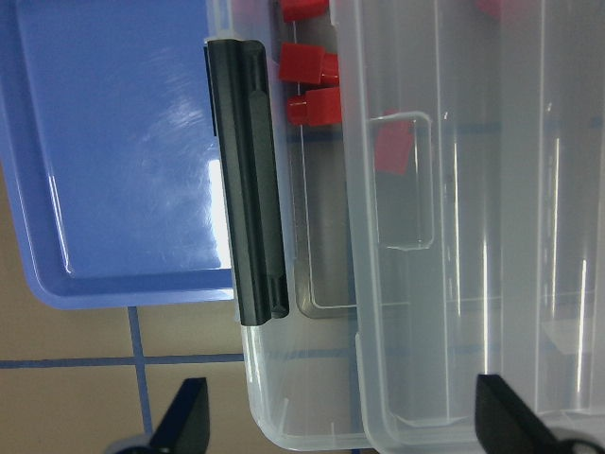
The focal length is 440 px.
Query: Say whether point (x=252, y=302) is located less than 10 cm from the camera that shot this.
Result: nope
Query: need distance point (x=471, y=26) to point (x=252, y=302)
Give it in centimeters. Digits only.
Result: 32.8
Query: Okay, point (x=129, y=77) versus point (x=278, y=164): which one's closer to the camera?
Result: point (x=278, y=164)
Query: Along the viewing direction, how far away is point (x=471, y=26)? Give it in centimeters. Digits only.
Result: 40.9
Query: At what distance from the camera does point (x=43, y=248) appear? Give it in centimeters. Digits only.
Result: 44.4
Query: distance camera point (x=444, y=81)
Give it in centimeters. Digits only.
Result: 42.1
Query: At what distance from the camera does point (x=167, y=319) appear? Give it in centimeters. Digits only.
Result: 47.7
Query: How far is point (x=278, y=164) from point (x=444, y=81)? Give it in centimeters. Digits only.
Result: 22.8
